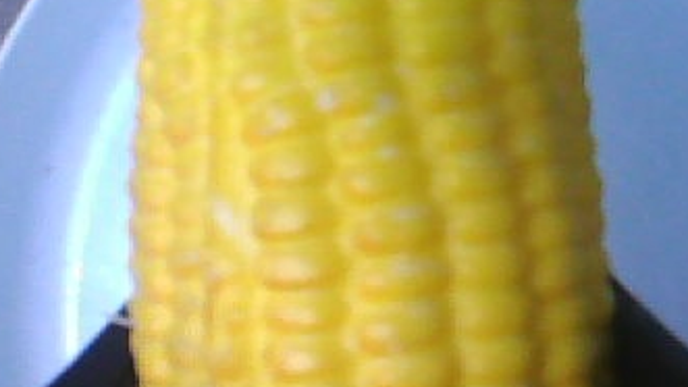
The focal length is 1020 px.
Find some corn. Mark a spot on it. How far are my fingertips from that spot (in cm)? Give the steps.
Where the fingertips would meet: at (385, 358), depth ≈ 11.7 cm
Corn: at (373, 308), depth ≈ 7.8 cm
Ahead = object depth - fingertip depth = 7.8 - 11.7 = -3.9 cm
Right of the fingertips ≈ -0.2 cm
Down from the fingertips ≈ -1.4 cm
Distance = √(ahead² + right² + down²) = √((-3.9)² + (-0.2)² + (-1.4)²) = 4.1 cm
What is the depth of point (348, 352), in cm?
7.8
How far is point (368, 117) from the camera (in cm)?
8.1
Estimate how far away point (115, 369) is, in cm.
9.0
